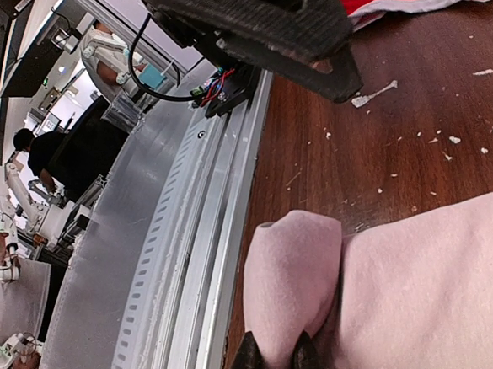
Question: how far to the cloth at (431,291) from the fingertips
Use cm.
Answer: The gap is 5.5 centimeters.

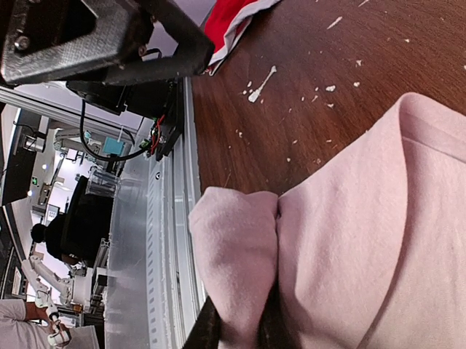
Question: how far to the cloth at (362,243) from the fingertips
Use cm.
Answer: The gap is 5.5 centimeters.

